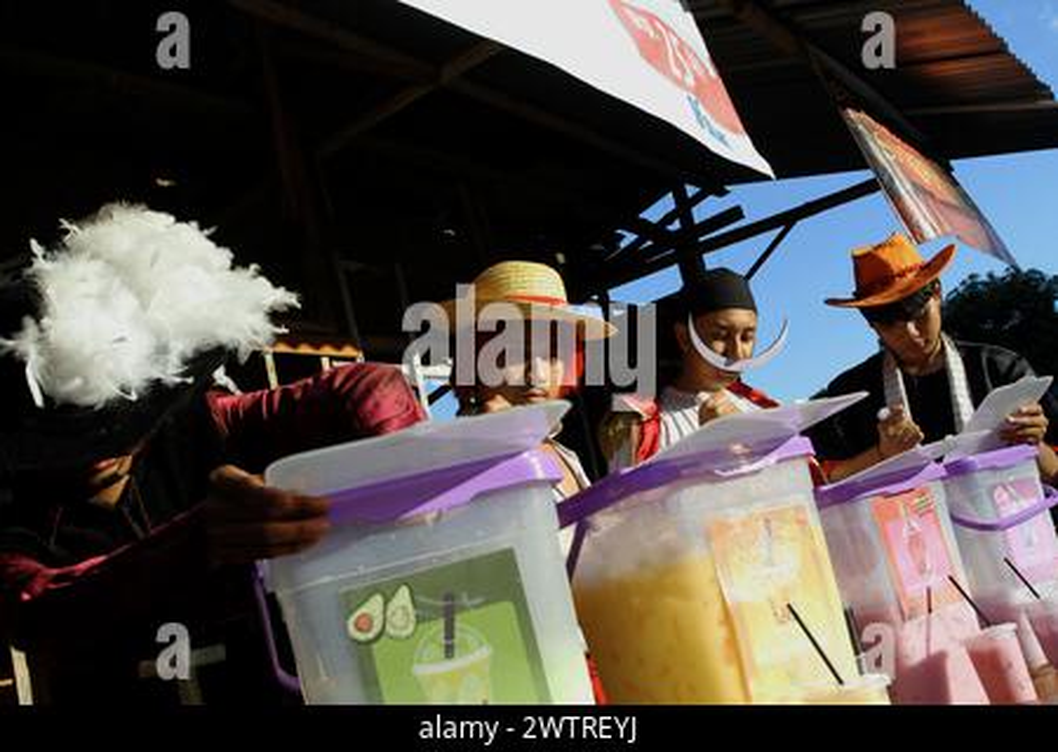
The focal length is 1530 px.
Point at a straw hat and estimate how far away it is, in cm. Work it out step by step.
Pixel: (527, 297)
Edge pixels: (440, 304), (614, 330)
Apparent span = √((614 - 440)² + (330 - 304)²) = 176 px
Actual span ≈ 29.2 cm
Distance from the camera = focal length · actual span / apparent span = 1530 · 29.2 / 176 = 253.8 cm
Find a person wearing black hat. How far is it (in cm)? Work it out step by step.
Pixel: (699, 370)
Edge pixels: (614, 468), (748, 283)
Apparent span = √((748 - 614)² + (468 - 283)²) = 228 px
Actual span ≈ 39.8 cm
Distance from the camera = focal length · actual span / apparent span = 1530 · 39.8 / 228 = 267.1 cm
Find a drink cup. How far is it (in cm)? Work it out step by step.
Pixel: (1002, 666)
Edge pixels: (986, 630), (1019, 703)
Apparent span = √((1019 - 986)² + (703 - 630)²) = 80 px
Actual span ≈ 10.4 cm
Distance from the camera = focal length · actual span / apparent span = 1530 · 10.4 / 80 = 198.9 cm
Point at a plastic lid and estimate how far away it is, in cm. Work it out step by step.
Pixel: (426, 464)
Edge pixels: (266, 482), (567, 407)
Apparent span = √((567 - 266)² + (482 - 407)²) = 310 px
Actual span ≈ 32.1 cm
Distance from the camera = focal length · actual span / apparent span = 1530 · 32.1 / 310 = 158.4 cm
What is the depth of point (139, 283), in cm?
175.9
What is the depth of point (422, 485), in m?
1.588
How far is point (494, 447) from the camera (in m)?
1.606
